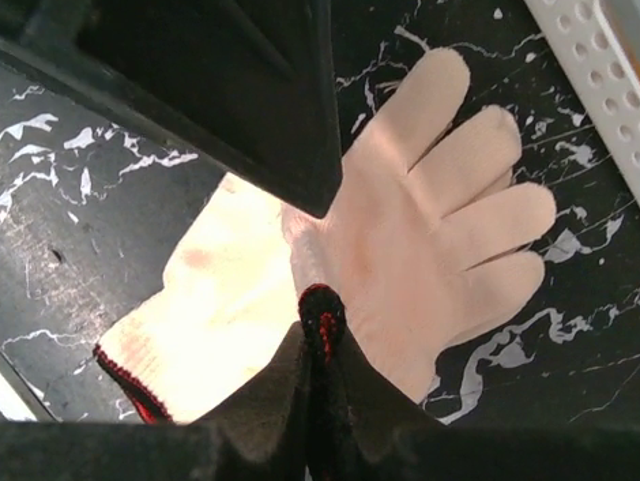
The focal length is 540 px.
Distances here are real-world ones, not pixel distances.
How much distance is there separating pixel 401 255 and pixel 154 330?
0.384 feet

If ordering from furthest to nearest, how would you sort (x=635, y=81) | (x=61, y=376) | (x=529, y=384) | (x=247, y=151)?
1. (x=529, y=384)
2. (x=61, y=376)
3. (x=635, y=81)
4. (x=247, y=151)

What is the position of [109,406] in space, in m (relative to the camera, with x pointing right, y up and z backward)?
(-0.101, -0.080, -0.254)

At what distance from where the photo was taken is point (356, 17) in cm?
25.9

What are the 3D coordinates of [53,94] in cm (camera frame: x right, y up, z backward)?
(-12.2, 6.6, -24.8)

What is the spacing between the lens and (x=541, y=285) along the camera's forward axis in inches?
10.74

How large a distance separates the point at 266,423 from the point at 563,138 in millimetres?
248

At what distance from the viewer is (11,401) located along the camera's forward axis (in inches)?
9.85

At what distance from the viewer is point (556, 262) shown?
0.896ft

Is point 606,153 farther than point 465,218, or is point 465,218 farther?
point 606,153

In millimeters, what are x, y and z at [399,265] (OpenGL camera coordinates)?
(36, -11, -243)

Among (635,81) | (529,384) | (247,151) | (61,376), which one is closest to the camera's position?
(247,151)

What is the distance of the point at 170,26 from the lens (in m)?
0.091

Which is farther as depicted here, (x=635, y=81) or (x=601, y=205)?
(x=601, y=205)

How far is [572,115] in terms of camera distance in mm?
271

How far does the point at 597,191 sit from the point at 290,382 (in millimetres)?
238

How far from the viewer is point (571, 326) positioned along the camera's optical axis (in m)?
0.275

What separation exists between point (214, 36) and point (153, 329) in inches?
6.79

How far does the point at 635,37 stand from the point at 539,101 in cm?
7.5

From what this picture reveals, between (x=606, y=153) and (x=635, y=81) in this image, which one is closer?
(x=635, y=81)

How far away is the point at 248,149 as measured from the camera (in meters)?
0.111

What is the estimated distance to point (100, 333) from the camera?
25.3 cm

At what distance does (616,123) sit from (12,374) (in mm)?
309
